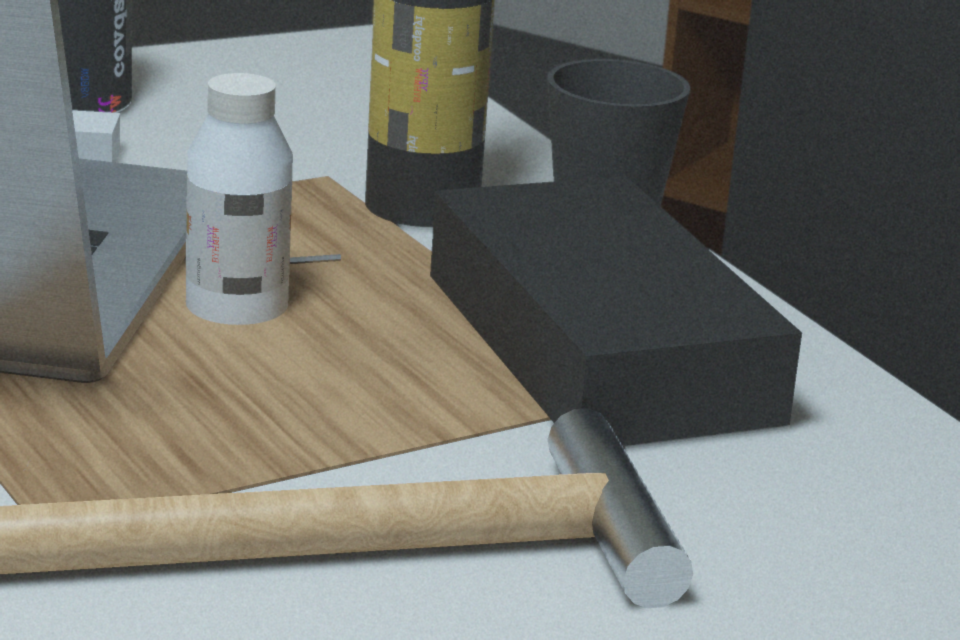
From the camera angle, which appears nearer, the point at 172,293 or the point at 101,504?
the point at 101,504

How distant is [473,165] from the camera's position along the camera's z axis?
1155 mm

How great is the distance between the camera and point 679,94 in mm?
1147

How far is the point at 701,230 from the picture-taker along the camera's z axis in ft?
8.595

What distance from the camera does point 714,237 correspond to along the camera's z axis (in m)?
2.660

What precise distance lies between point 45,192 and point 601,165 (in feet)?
1.064

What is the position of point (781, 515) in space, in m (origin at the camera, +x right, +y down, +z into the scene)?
(0.121, 0.078, 0.911)

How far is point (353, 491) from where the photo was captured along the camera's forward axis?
2.803 ft

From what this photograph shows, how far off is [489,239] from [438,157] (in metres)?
0.123

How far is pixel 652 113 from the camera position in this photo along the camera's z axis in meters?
1.113

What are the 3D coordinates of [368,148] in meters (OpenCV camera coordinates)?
(-0.057, -0.088, 1.162)

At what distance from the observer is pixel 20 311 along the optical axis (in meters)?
0.949

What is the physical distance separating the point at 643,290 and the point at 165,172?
0.300 metres

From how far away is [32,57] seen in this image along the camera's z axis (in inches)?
33.64

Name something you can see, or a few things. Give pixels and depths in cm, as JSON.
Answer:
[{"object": "box", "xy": [613, 309], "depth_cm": 96.7}, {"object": "cup", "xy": [615, 127], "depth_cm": 111.3}]

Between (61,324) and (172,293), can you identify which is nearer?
(61,324)

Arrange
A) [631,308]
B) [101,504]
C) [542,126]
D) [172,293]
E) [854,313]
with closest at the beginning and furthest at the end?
[101,504] < [631,308] < [172,293] < [854,313] < [542,126]

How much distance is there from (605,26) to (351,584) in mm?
3502
